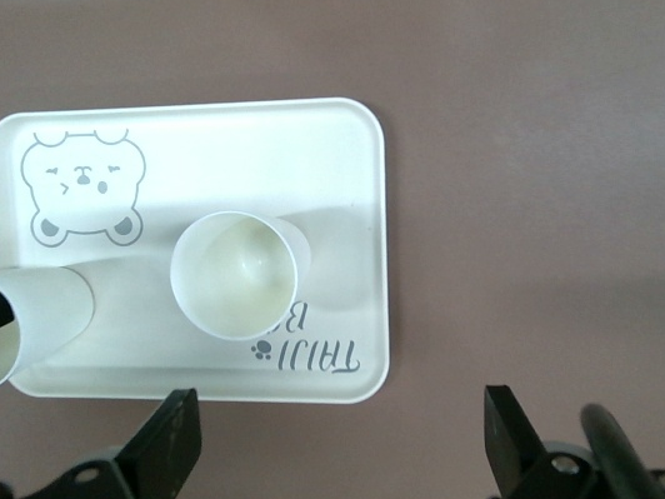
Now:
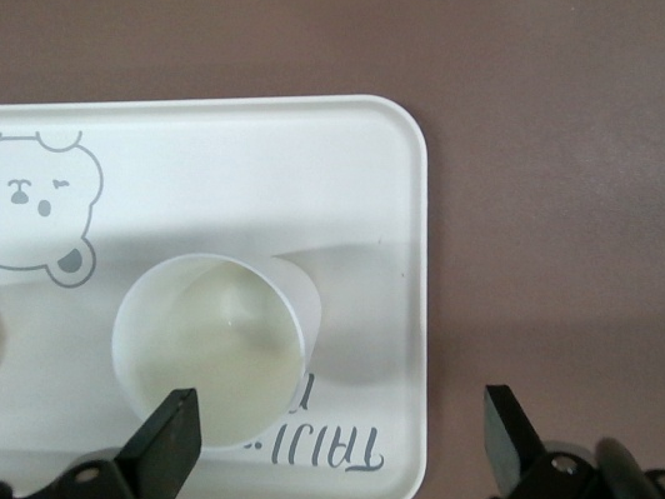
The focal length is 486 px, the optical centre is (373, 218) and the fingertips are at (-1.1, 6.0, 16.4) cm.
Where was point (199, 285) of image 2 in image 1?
[222, 238]
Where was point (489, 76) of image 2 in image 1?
[428, 80]
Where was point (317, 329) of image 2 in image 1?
[308, 270]
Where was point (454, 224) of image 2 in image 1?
[406, 191]
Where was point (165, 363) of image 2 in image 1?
[206, 293]
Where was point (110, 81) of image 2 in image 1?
[148, 91]
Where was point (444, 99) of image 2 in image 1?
[396, 98]
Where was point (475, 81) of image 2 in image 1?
[419, 85]
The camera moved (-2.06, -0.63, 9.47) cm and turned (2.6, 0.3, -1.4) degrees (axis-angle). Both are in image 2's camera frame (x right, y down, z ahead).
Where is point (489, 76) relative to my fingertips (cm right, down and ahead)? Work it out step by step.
In image 1: (428, 80)
Lens distortion: small
Corrected for the turn = (428, 80) rotated by (-2.6, -0.3, 1.4) degrees = (428, 105)
Parallax in x = 428 - 489 = -61 px
Pixels from centre = 428 - 373 = 55 px
Depth = (focal length * move right - pixels from centre * move ahead) / parallax = (486 * (-2.06) - 55 * 9.47) / (-61) = (-1001.16 - 520.85) / (-61) = -1522.01 / (-61) = 25.0 cm
Right of the camera = (x - centre x) * depth / focal length = (489 - 373) * 25.0 / 486 = 6.0 cm
Down from the camera = (y - centre y) * depth / focal length = (76 - 218) * 25.0 / 486 = -7.3 cm
Offset = (right, down, depth) - fingertips = (6.0, -7.3, 25.0) - (-1.1, 6.0, 16.4) = (7.1, -13.3, 8.6) cm
Between the fingers? no
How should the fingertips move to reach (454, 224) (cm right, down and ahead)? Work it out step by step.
In image 1: (406, 191)
Lens distortion: small
Corrected for the turn = (406, 191) rotated by (-2.6, -0.3, 1.4) degrees = (404, 214)
Parallax in x = 404 - 454 = -50 px
Pixels from centre = 404 - 373 = 31 px
Depth = (focal length * move right - pixels from centre * move ahead) / parallax = (486 * (-2.06) - 31 * 9.47) / (-50) = (-1001.16 - 293.57) / (-50) = -1294.73 / (-50) = 25.9 cm
Right of the camera = (x - centre x) * depth / focal length = (454 - 373) * 25.9 / 486 = 4.3 cm
Down from the camera = (y - centre y) * depth / focal length = (224 - 218) * 25.9 / 486 = 0.3 cm
Offset = (right, down, depth) - fingertips = (4.3, 0.3, 25.9) - (-1.1, 6.0, 16.4) = (5.4, -5.7, 9.5) cm
Between the fingers? no
